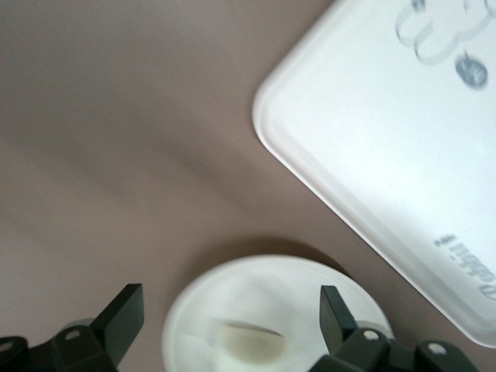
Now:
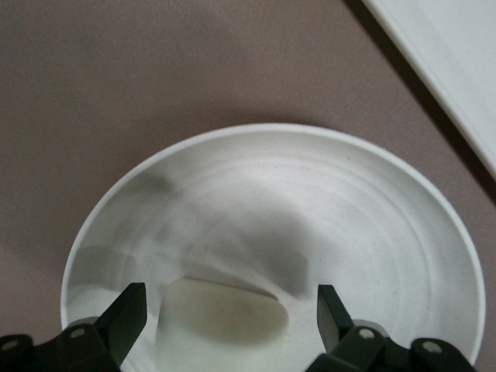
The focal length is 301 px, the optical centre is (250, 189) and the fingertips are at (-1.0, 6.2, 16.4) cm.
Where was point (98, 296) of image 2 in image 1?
[185, 339]
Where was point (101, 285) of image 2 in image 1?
[186, 333]
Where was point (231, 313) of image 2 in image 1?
[254, 345]
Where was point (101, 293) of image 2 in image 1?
[186, 337]
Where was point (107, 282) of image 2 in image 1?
[188, 332]
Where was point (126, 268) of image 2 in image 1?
[196, 324]
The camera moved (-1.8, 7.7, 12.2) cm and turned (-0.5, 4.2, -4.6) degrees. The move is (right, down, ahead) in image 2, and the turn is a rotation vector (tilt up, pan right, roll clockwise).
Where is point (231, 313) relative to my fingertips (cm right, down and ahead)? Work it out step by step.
Match in image 1: (254, 345)
Lens distortion: small
With the camera's turn undone = (254, 345) rotated by (0.5, -4.2, 4.6) degrees = (220, 341)
Shift in y = 341 - 313 = 28 px
Pixels from centre = 341 - 189 = 152 px
Depth = (focal length * move down - pixels from centre * move ahead) / shift = (301 * 7.7 - 152 * 12.2) / 28 = (2317.7 - 1854.4) / 28 = 463.3 / 28 = 16.5 cm
Right of the camera = (x - centre x) * depth / focal length = (231 - 250) * 16.5 / 301 = -1.0 cm
Down from the camera = (y - centre y) * depth / focal length = (313 - 189) * 16.5 / 301 = 6.8 cm
Offset = (right, down, depth) - fingertips = (-1.0, 6.8, 16.5) - (-1.0, 6.2, 16.4) = (0.0, 0.6, 0.1) cm
If I closed now, would that point be between the fingertips? yes
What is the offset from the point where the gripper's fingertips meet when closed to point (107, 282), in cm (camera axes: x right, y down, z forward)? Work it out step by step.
Match in image 1: (188, 332)
Lens distortion: small
With the camera's turn undone = (188, 332) rotated by (0.5, -4.2, 4.6) degrees = (153, 325)
Shift in x = 153 - 107 = 46 px
Pixels from centre = 153 - 250 = -97 px
Depth = (focal length * move right - pixels from centre * move ahead) / shift = (301 * (-1.8) - (-97) * 12.2) / 46 = (-541.8 - (-1183.4)) / 46 = 641.6 / 46 = 13.9 cm
Right of the camera = (x - centre x) * depth / focal length = (107 - 250) * 13.9 / 301 = -6.6 cm
Down from the camera = (y - centre y) * depth / focal length = (282 - 189) * 13.9 / 301 = 4.3 cm
Offset = (right, down, depth) - fingertips = (-6.6, 4.3, 13.9) - (-1.0, 6.2, 16.4) = (-5.6, -1.9, -2.5) cm
If I closed now, would that point be between the fingertips? no
